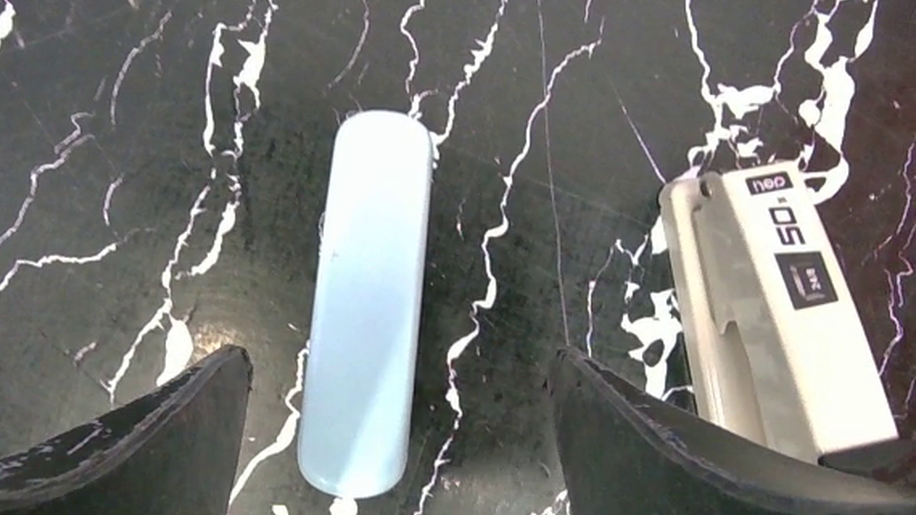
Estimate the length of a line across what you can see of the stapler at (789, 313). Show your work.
True size ≈ 5.0 cm
Edge pixels: (686, 347), (848, 294)
Size in pixels = √((848 - 686)² + (347 - 294)²) = 170 px
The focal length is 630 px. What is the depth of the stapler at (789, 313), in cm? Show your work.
Distance from the camera = focal length × true size / size in pixels = 630 × 5.0 / 170 = 18.5 cm
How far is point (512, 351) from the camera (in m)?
0.210
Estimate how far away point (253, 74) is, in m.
0.211
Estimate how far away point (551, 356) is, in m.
0.210
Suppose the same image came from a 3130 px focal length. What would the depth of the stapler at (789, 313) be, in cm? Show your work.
Distance from the camera = focal length × true size / size in pixels = 3130 × 5.0 / 170 = 92.1 cm
